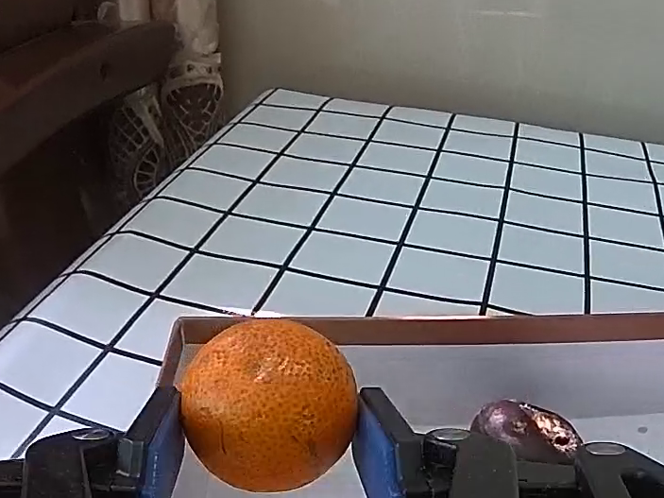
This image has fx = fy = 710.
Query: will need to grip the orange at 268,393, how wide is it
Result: Probably around 3.5 centimeters.
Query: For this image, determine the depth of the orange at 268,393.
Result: Around 13.3 centimeters.
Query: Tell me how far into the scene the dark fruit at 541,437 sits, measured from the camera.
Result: Roughly 19.5 centimeters.
